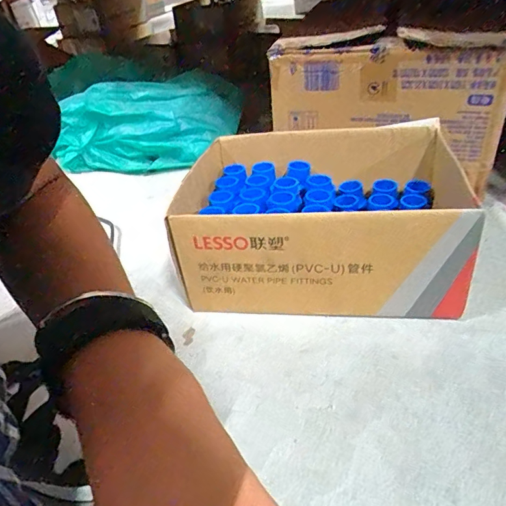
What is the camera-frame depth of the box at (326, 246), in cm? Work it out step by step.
Opposite edges: (165, 218), (484, 218)
Actual span across the view ≈ 39.6 cm
Span in pixels = 484 − 165 = 319 px
Focal length ≈ 430 px
Distance = focal length × actual span / span in pixels = 430 × 39.6 / 319 = 53.4 cm
